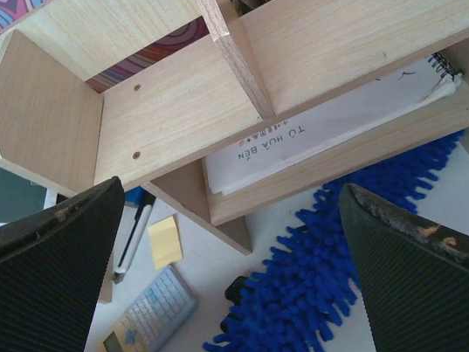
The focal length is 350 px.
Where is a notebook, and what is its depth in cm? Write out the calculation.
Position in the image: (409, 88)
Opposite edges: (208, 179), (452, 68)
Span in the image = √((452 − 208)² + (179 − 68)²) = 268 px
Real span ≈ 28.9 cm
Distance from the camera = focal length × real span ÷ span in the image = 350 × 28.9 ÷ 268 = 37.7 cm
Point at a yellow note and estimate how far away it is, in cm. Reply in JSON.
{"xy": [162, 232], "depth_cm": 57.3}
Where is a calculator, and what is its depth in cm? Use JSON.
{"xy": [167, 302], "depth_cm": 49.3}
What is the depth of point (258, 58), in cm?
31.7
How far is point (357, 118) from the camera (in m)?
0.371
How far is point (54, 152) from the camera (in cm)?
30.7
